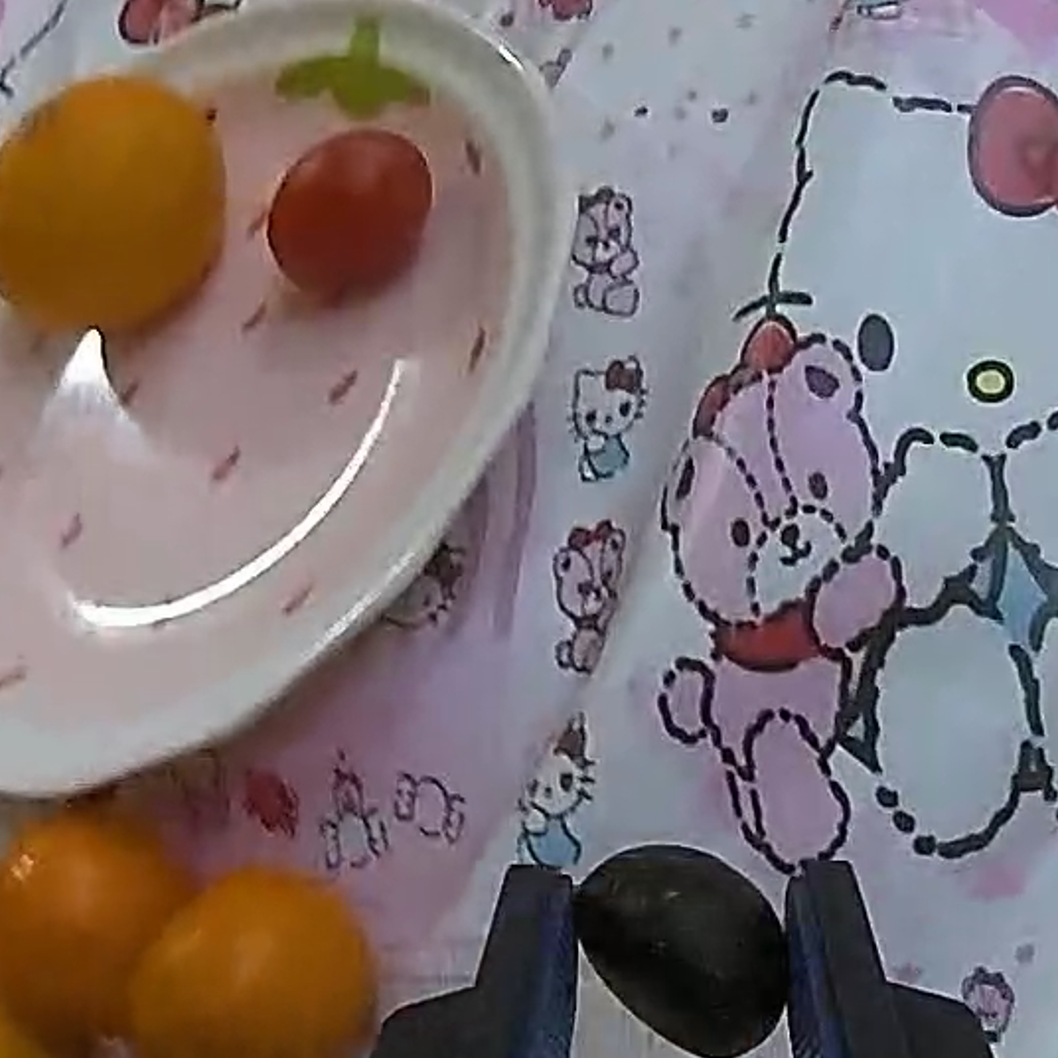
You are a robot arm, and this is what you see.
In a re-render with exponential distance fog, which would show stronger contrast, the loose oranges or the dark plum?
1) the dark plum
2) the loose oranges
1
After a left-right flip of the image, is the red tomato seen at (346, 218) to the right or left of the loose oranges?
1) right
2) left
2
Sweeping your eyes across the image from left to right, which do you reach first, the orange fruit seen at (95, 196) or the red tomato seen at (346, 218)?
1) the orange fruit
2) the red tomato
1
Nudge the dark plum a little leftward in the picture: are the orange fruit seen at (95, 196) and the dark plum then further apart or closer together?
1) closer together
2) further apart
1
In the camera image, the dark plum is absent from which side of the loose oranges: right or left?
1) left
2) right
1
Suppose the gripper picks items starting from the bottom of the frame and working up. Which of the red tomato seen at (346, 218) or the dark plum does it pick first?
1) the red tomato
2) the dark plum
2
